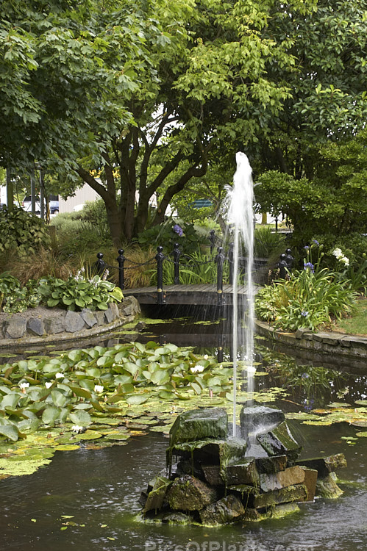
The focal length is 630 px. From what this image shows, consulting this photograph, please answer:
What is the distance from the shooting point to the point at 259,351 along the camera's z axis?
956cm

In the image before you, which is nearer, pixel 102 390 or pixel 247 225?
pixel 102 390

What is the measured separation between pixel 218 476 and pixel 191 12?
1162 centimetres

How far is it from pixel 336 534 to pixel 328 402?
2.94 meters

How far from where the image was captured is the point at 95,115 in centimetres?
1112

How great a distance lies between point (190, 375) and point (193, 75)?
911 cm

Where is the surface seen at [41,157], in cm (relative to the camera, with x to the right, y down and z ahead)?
(-244, -203, 1085)

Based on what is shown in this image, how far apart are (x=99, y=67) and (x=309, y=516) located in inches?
315

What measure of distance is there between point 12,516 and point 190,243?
1378 cm

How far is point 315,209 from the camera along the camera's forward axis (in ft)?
46.0

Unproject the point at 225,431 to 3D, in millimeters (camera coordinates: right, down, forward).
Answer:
(288, 1073, 4324)

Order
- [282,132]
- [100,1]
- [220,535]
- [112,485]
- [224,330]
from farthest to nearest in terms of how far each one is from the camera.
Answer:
[282,132], [100,1], [224,330], [112,485], [220,535]

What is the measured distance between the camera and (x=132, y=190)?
18.9 m

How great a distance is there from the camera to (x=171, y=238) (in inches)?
682

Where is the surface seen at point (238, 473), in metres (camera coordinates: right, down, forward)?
(0.35, 1.26, 4.02)

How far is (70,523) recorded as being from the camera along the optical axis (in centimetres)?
395

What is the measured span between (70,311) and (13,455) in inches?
239

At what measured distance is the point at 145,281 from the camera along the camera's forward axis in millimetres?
15391

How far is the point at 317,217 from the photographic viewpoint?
1384 cm

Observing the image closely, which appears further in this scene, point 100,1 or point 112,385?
point 100,1

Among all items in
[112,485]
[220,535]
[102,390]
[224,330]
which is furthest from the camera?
[224,330]

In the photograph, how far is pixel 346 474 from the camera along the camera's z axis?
15.5 feet

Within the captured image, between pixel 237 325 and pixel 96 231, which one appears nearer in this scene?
pixel 237 325
